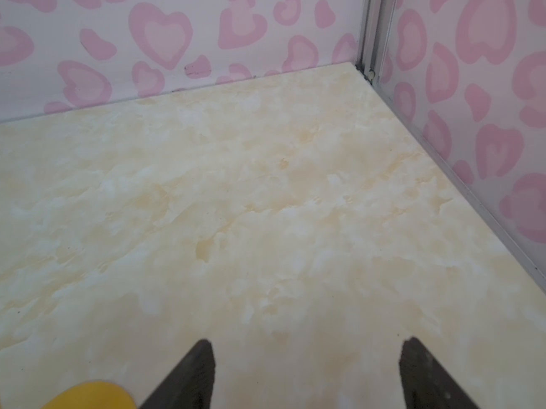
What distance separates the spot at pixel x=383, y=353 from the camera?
18.2 cm
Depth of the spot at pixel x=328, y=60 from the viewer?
44.2 cm
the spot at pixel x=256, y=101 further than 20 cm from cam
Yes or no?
Yes
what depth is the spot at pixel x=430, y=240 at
22.7 cm
